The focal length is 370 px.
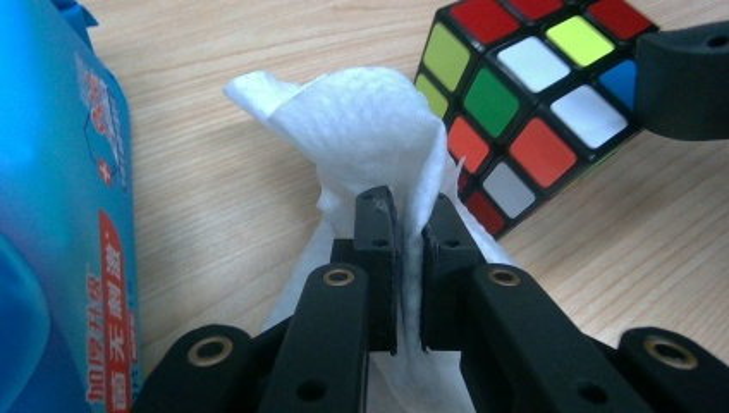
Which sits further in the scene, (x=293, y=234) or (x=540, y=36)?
(x=293, y=234)

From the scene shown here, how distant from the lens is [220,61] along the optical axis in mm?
155

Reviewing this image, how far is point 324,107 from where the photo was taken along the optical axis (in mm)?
80

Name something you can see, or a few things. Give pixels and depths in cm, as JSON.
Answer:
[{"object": "white wet wipe", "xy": [361, 121], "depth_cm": 8.1}]

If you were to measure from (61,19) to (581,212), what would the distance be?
17.9 centimetres

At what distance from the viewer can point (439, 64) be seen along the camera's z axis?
0.106m

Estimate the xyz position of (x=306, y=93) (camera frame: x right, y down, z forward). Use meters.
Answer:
(-0.012, -0.024, 0.080)

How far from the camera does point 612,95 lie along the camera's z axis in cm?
9.0

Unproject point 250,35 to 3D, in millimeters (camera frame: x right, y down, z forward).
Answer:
(-50, -75, 162)

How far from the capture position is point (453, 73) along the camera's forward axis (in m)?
0.104

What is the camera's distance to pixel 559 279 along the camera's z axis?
0.427ft

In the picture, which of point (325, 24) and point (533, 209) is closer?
point (533, 209)

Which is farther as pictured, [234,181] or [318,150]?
[234,181]

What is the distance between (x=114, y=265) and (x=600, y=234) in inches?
6.20

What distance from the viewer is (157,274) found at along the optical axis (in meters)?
0.116

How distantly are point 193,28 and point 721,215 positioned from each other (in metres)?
0.233

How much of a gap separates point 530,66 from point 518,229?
2.53 inches

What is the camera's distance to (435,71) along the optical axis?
10.9 centimetres
